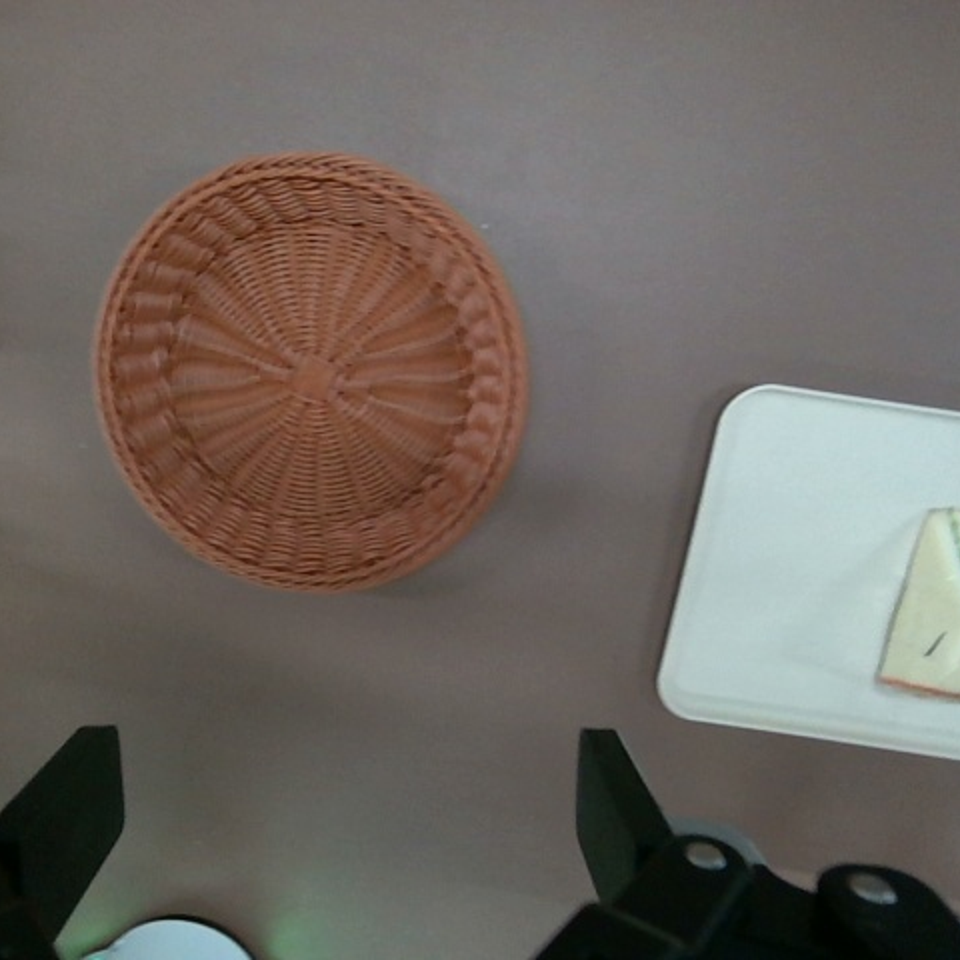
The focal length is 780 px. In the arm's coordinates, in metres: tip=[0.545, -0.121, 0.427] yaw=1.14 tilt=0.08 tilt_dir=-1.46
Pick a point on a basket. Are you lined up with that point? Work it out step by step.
Basket: at (313, 365)
Where the gripper would land: (431, 445)
Offset right in the image ≈ -0.084 m
Offset up in the image ≈ 0.059 m
Image right, in the arm's axes = (cos(yaw), sin(yaw)) = (cos(1.14), sin(1.14)) = (0.418, 0.909)
Image up, in the arm's axes = (-sin(yaw), cos(yaw)) = (-0.909, 0.418)
Move = offset right · image right + offset up · image up = -0.084 · (0.418, 0.909) + 0.059 · (-0.909, 0.418) = (-0.089, -0.052) m
Target = tip + move = (0.545, -0.121) + (-0.089, -0.052) = (0.456, -0.173) m
Length of the move = √((-0.089)² + (-0.052)²) = 0.103 m
Lined up (within 0.02 m)? 0.103 ≥ 0.02, so no
